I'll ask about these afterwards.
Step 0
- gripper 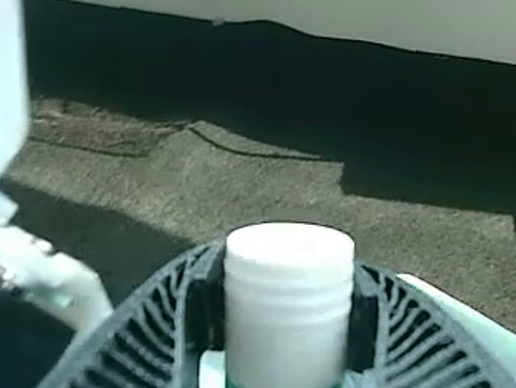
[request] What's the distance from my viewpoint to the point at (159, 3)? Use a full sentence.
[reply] The z-distance from the camera to the point at (159, 3) is 575 millimeters.
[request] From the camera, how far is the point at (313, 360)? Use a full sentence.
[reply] The z-distance from the camera to the point at (313, 360) is 113 millimeters.
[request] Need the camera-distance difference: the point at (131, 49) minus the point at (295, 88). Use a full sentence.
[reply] The depth offset of the point at (131, 49) relative to the point at (295, 88) is 77 millimeters.
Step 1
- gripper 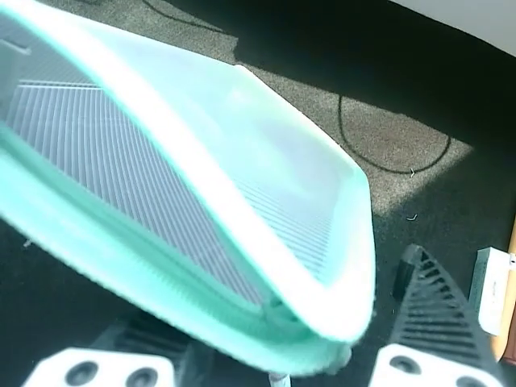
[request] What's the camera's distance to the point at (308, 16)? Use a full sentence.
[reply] Measured from the camera, the point at (308, 16) is 372 millimeters away.
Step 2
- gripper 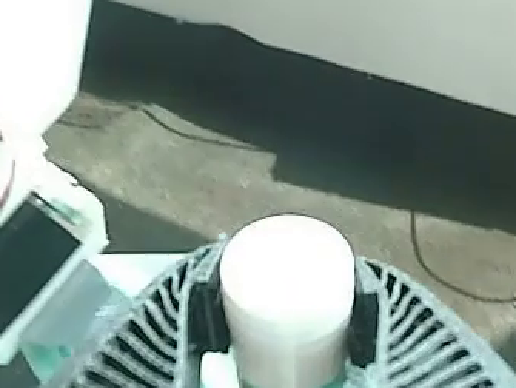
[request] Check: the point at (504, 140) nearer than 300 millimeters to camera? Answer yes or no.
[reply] no
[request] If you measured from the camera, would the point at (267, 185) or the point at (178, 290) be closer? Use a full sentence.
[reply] In the depth comparison of the point at (267, 185) and the point at (178, 290), the closer one is the point at (178, 290).
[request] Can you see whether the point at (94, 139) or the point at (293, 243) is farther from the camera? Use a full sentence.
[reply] Measured from the camera, the farther of the point at (94, 139) and the point at (293, 243) is the point at (94, 139).
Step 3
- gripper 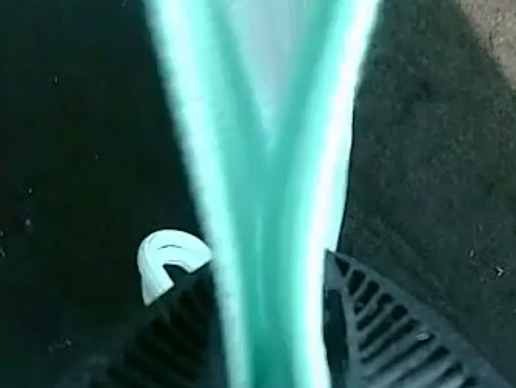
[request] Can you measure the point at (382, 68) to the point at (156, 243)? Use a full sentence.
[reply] The segment joining the point at (382, 68) and the point at (156, 243) has a length of 133 millimeters.
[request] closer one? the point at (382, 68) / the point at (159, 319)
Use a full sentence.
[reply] When the point at (382, 68) and the point at (159, 319) are compared by distance to the camera, the closer is the point at (159, 319).
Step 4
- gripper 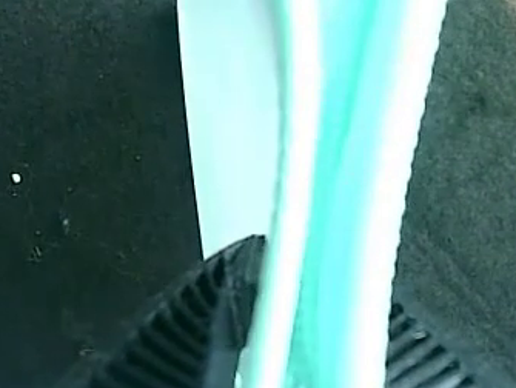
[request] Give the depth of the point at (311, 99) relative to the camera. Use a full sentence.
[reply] The range from the camera to the point at (311, 99) is 102 millimeters.
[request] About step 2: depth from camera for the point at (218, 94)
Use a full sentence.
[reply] Looking through the camera, the point at (218, 94) is about 572 millimeters away.
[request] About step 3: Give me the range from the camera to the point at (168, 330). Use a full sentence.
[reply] Relative to the camera, the point at (168, 330) sits at a depth of 107 millimeters.
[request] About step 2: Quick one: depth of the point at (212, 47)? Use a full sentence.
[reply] In camera coordinates, the point at (212, 47) has a depth of 617 millimeters.
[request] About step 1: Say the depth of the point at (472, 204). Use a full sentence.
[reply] From the look of it, the point at (472, 204) is 303 millimeters from the camera.
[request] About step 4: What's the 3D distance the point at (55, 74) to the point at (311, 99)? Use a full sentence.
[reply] distance from the point at (55, 74) to the point at (311, 99) is roughly 173 millimeters
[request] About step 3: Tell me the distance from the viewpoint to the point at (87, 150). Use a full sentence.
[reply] The point at (87, 150) has a depth from the camera of 294 millimeters.
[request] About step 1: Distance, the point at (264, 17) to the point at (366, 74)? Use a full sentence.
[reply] The actual distance between the point at (264, 17) and the point at (366, 74) is close to 118 millimeters.
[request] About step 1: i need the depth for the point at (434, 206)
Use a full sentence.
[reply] In camera coordinates, the point at (434, 206) has a depth of 302 millimeters.
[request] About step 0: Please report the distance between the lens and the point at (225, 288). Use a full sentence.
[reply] From where the picture was taken, the point at (225, 288) is about 117 millimeters away.
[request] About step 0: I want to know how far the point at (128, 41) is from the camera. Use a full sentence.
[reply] From the lens, the point at (128, 41) is about 586 millimeters away.
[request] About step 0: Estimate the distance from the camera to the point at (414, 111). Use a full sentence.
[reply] The distance between the lens and the point at (414, 111) is 456 millimeters.
